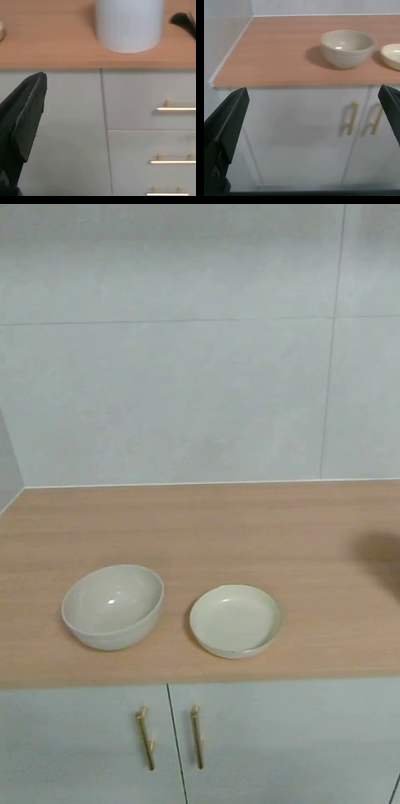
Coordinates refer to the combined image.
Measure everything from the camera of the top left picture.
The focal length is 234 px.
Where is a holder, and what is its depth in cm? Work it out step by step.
Position in the image: (130, 2)
Endpoints: (95, 4), (164, 4)
Span in the image = 164 - 95 = 69 px
Actual span ≈ 13.1 cm
Distance from the camera = focal length · actual span / span in the image = 234 · 13.1 / 69 = 44.4 cm
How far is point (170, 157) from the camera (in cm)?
71.4
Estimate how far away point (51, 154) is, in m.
0.73
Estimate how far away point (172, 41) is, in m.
0.51
